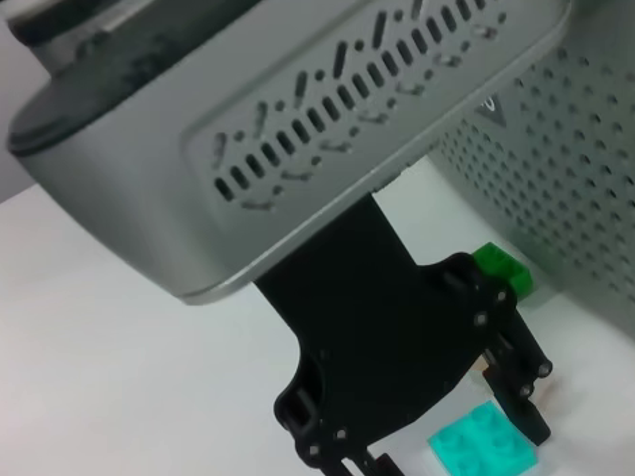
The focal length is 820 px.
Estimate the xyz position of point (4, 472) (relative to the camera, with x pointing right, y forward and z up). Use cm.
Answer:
(-16.0, 43.5, -12.1)

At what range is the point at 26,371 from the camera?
19.62 inches

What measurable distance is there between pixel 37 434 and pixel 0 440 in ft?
0.081

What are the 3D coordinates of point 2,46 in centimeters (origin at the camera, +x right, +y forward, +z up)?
(-27.2, 73.6, 16.6)

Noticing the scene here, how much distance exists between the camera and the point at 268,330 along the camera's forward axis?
0.435 m

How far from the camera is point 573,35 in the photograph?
0.232 m

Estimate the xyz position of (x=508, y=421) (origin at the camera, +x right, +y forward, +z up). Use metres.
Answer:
(0.074, 0.315, -0.071)

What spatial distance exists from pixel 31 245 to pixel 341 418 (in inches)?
17.13

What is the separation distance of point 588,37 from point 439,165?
0.758 ft

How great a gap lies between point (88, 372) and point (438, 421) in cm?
22.1

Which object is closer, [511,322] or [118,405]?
[511,322]

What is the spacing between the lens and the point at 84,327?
50.8cm

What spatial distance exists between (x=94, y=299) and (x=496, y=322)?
0.338 metres

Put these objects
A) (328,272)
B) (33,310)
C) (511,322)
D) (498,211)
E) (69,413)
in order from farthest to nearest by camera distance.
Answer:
(33,310) → (69,413) → (498,211) → (511,322) → (328,272)

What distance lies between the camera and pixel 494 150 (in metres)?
0.341

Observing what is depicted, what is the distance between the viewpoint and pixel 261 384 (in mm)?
405

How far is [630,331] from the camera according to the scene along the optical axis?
0.325 m

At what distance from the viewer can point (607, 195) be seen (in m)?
0.271

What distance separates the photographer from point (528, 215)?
1.150ft

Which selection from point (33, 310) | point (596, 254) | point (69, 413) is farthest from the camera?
point (33, 310)

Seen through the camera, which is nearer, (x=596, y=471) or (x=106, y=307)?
(x=596, y=471)

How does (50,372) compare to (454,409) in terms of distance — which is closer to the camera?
(454,409)

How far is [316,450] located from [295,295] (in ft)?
0.204
